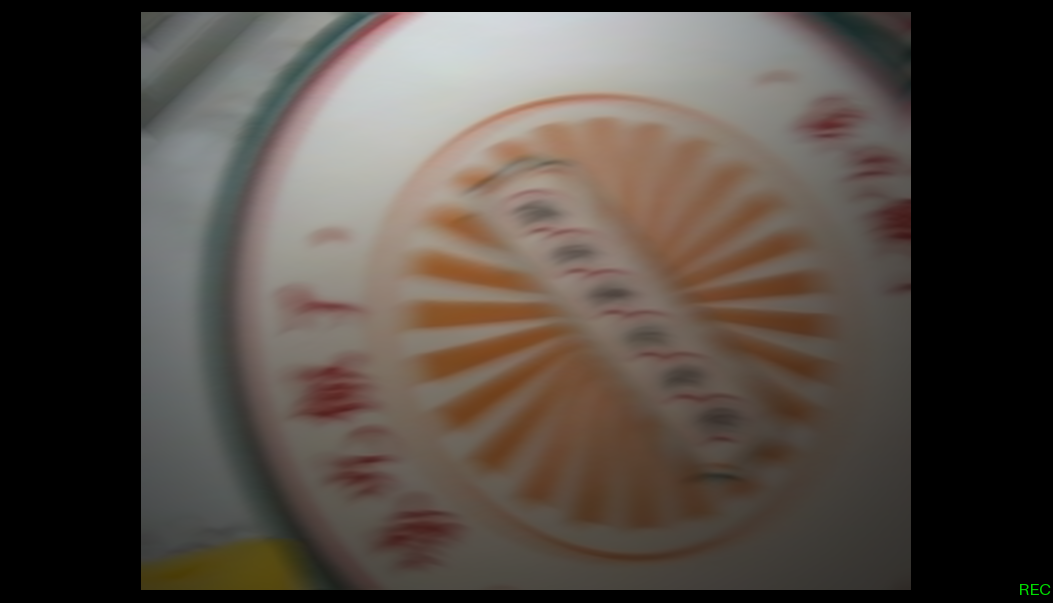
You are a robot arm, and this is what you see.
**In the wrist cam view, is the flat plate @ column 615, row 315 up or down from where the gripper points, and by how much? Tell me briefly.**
Move 11 millimeters up.

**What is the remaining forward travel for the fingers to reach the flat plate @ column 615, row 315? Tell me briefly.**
69 millimeters forward.

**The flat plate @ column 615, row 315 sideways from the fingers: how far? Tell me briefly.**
Looks like 3 millimeters left.

